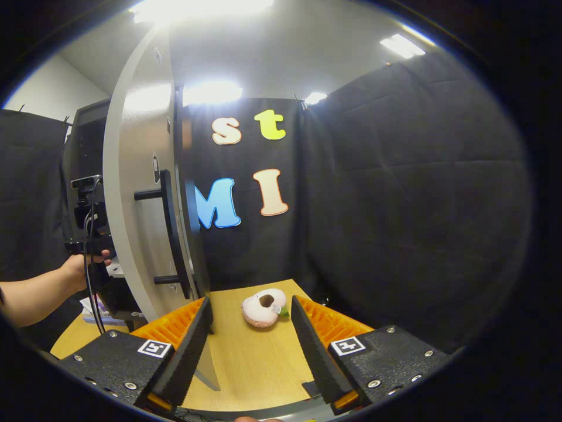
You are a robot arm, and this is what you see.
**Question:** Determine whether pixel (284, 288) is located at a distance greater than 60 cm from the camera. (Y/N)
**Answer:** Y

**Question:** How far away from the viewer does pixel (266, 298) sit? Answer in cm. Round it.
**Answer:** 61

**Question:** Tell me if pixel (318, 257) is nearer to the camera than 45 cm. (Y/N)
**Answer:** N

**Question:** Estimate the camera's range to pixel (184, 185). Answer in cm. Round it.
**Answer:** 40

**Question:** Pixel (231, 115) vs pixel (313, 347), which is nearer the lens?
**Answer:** pixel (313, 347)

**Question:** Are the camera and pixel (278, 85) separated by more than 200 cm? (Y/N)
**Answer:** N

